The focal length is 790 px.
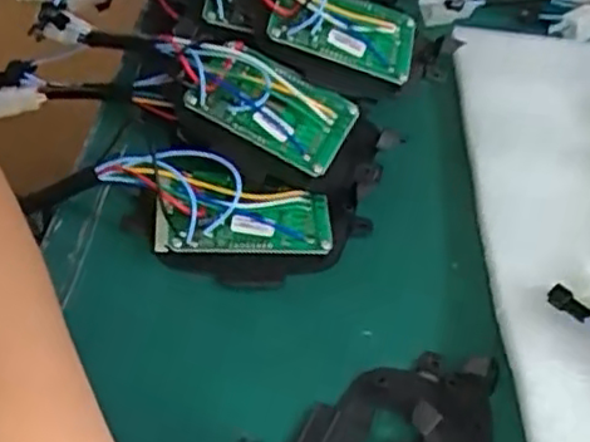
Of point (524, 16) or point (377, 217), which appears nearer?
point (377, 217)

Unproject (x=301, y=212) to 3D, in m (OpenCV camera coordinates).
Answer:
(0.003, -0.004, 0.377)

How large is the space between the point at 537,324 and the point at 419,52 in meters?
0.170

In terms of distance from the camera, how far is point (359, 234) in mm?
385

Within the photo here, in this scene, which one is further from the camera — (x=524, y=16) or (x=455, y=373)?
(x=524, y=16)

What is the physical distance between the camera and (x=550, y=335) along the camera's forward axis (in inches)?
13.29

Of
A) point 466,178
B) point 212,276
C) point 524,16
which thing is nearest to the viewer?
point 212,276

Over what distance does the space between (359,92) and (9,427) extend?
237 mm

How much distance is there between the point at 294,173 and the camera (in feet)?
1.239

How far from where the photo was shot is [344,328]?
1.144ft

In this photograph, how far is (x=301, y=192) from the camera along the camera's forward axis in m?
0.381

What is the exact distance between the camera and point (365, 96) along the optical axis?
0.402 m

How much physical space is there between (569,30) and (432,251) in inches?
8.68

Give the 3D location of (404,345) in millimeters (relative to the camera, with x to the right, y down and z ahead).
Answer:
(47, 54, 348)

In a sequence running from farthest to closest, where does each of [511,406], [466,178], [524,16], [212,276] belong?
[524,16], [466,178], [212,276], [511,406]

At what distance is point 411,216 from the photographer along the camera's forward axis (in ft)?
1.268

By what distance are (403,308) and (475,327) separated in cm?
3.2

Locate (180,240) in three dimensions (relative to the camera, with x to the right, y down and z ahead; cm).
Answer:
(-5.3, 0.9, 36.1)

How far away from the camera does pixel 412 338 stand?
350 mm

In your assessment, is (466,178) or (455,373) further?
(466,178)

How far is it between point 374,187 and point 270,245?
60 millimetres

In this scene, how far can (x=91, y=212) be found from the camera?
1.230 ft

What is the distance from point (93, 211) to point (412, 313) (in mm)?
156
